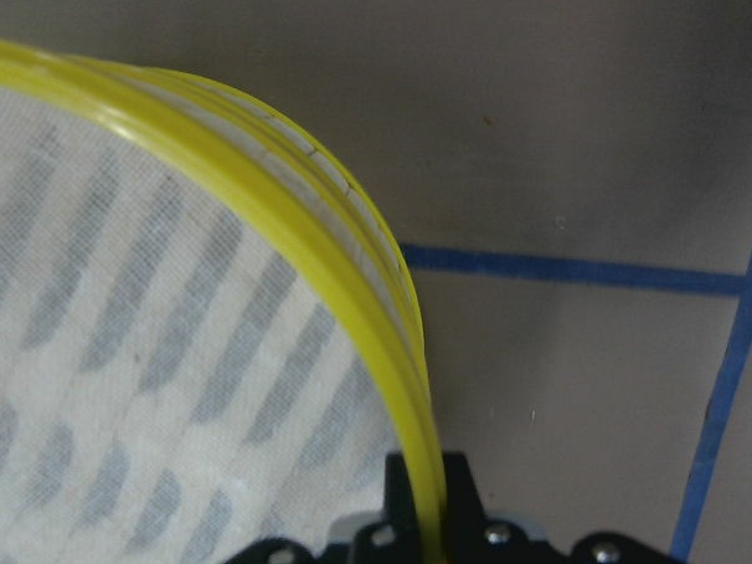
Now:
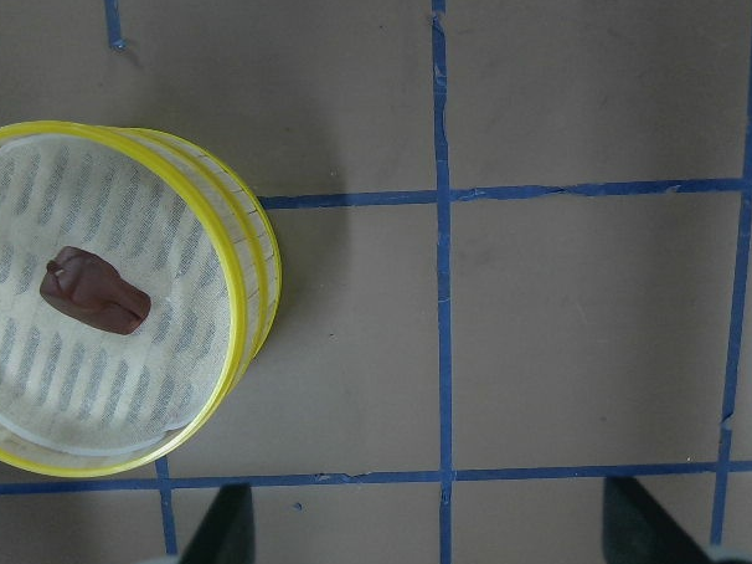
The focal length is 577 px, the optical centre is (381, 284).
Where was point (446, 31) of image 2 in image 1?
out of view
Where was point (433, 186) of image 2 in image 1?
[741, 269]
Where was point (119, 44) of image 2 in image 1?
out of view
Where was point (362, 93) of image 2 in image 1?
[656, 71]
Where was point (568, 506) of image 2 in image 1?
out of view
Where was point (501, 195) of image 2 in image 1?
out of view
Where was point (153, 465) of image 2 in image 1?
out of view
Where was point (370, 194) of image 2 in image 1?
[623, 266]
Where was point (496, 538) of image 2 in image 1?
out of view
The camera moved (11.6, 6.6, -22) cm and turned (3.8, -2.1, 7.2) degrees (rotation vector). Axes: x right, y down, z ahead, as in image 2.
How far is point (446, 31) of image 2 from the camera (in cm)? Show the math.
In image 1: out of view, so can't triangulate
Depth ≈ 42.9 cm
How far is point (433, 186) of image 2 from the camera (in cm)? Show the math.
In image 1: (741, 269)
Lens distortion: small
Without the rotation = (741, 269) rotated by (-3.8, 2.1, -7.2) degrees = (768, 260)
Shift in x = 768 - 433 = 335 px
Pixels from centre = 768 - 381 = 387 px
Depth = (focal length × move right - pixels from centre × move ahead) / shift = (577 × 11.6 - 387 × (-22)) / 335 = (6693.2 - (-8514)) / 335 = 15207.2 / 335 = 45.4 cm
